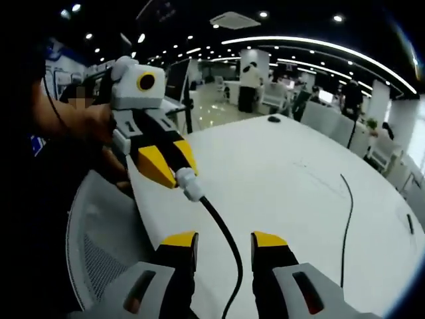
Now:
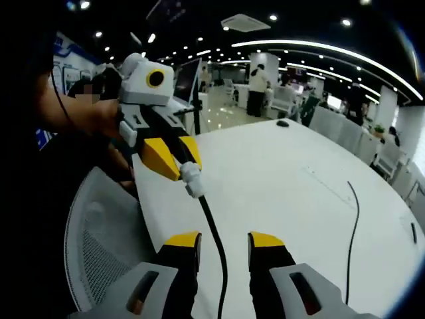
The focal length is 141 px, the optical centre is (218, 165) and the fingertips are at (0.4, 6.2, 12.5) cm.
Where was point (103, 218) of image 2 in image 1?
[101, 220]
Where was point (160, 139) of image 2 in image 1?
[154, 147]
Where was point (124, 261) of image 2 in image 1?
[122, 260]
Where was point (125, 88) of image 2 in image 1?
[116, 94]
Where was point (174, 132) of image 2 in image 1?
[168, 137]
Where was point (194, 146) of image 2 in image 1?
[188, 151]
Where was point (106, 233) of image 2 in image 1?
[104, 234]
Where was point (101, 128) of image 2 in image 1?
[94, 132]
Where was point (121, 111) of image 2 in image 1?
[113, 119]
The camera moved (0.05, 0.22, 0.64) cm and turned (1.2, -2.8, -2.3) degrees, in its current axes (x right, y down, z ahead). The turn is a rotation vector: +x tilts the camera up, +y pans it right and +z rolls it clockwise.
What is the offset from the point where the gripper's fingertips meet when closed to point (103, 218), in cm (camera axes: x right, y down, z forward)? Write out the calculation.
Match in image 1: (101, 220)
Lens distortion: too large to triangulate
Depth ≈ 20.1 cm
Right of the camera ≈ -23.5 cm
Down from the camera ≈ 10.8 cm
Offset = (right, down, depth) − fingertips = (-23.5, 10.8, 20.1) − (0.4, 6.2, 12.5) = (-23.9, 4.6, 7.6) cm
Between the fingers? no
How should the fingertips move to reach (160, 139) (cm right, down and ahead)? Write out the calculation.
Match in image 1: (154, 147)
Lens distortion: small
Corrected for the turn = (154, 147) rotated by (-1.2, 2.8, 2.3) degrees = (163, 148)
Parallax in y = 148 − 139 = 9 px, too small to triangulate
Depth ≈ 13.6 cm
Right of the camera ≈ -6.1 cm
Down from the camera ≈ -2.7 cm
Offset = (right, down, depth) − fingertips = (-6.1, -2.7, 13.6) − (0.4, 6.2, 12.5) = (-6.5, -8.9, 1.1) cm
Between the fingers? no
